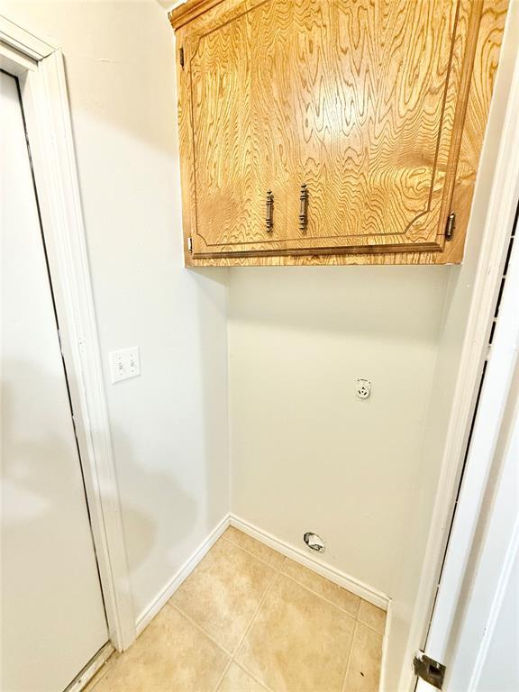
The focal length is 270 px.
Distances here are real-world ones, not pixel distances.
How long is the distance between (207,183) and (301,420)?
3.64 ft

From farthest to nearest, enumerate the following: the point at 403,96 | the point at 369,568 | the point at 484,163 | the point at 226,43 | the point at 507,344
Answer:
the point at 369,568, the point at 226,43, the point at 403,96, the point at 484,163, the point at 507,344

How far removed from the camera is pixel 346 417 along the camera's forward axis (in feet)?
4.04

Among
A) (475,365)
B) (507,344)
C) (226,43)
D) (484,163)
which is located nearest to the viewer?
(507,344)

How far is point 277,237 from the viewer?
36.4 inches

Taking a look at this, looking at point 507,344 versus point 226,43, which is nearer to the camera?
point 507,344

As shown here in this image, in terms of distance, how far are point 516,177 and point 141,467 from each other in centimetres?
133

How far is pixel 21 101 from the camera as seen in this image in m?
0.71

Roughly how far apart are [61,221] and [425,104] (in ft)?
3.26

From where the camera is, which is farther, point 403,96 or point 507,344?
point 403,96

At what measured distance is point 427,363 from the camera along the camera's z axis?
102 centimetres

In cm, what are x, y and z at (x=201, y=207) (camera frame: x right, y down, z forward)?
(-23, -54, 106)

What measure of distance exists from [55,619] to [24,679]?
155 millimetres

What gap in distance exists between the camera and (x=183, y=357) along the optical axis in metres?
1.24

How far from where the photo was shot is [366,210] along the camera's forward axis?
2.55ft

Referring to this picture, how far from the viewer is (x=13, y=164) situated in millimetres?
717

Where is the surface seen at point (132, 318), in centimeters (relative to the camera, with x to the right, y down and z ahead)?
(-46, -10, 100)

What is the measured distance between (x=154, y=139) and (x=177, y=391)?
0.98 m

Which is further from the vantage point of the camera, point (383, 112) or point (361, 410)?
point (361, 410)

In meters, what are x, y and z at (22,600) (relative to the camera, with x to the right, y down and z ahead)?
(-0.73, 0.78, 0.84)

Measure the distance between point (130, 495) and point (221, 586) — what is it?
773 mm

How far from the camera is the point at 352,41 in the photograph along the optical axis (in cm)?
72

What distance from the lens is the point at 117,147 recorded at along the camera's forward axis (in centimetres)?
87
